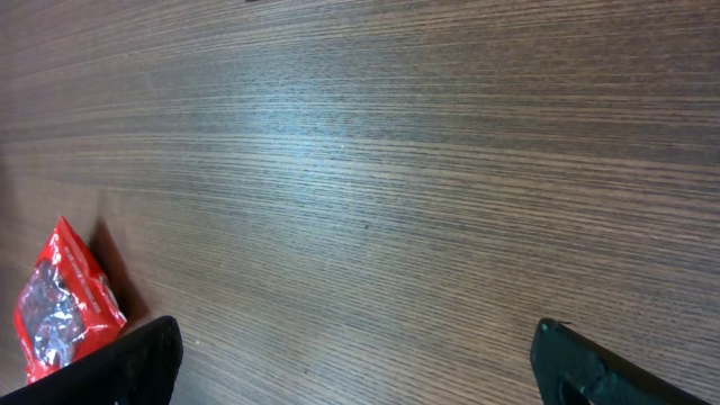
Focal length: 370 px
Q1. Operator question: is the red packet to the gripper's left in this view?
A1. yep

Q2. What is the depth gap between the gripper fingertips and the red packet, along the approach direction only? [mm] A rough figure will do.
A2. About 132 millimetres.

